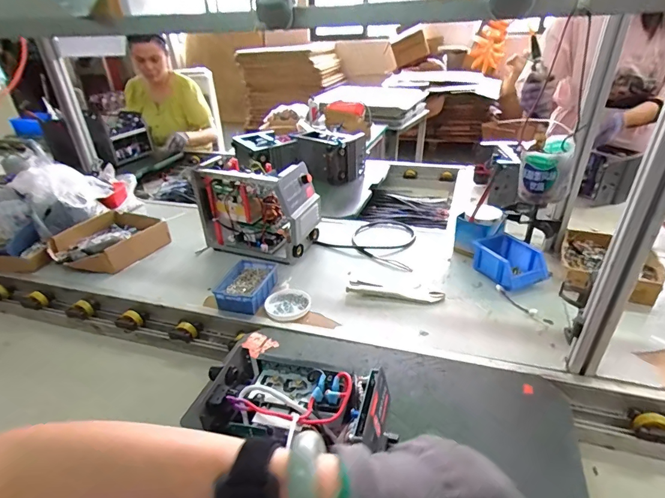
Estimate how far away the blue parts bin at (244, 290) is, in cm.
93.3
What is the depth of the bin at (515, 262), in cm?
95.2
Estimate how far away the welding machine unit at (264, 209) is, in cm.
107.6
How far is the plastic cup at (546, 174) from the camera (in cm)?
53.0
